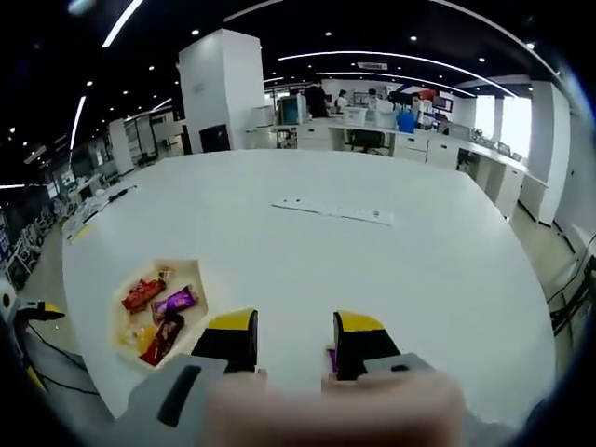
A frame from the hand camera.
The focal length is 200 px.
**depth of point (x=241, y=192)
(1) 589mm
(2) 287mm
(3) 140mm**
1

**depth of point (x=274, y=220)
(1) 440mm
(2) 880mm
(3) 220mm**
1

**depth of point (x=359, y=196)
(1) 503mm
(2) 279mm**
1

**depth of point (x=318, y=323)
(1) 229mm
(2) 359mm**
1

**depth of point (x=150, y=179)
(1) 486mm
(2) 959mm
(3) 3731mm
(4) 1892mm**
2

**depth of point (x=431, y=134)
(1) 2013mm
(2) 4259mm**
1

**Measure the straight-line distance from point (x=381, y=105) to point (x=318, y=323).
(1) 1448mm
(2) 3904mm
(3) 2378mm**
3

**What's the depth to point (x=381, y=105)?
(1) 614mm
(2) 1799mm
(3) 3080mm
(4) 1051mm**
2

